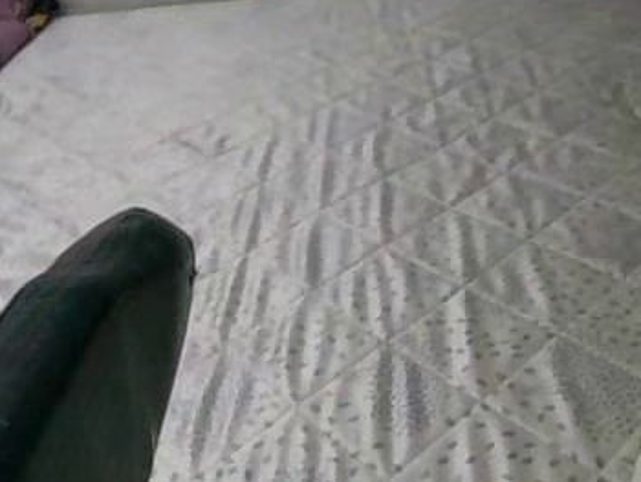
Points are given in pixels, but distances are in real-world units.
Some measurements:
Straight-line distance, point (141, 167) to point (17, 336): 87 cm.
For point (17, 336) versus point (610, 426), the deeper object is point (610, 426).
Checking point (304, 114) against point (233, 341), the farther from the camera turns out to be point (304, 114).
The distance separating point (233, 341) and point (610, 426) is roughly 31 cm.
In this image, the depth of point (141, 167) is roughly 91 cm.
The vector from point (304, 114) to point (594, 262) has a length of 44 cm.
Measured from the camera, point (594, 262) is 66 cm away.
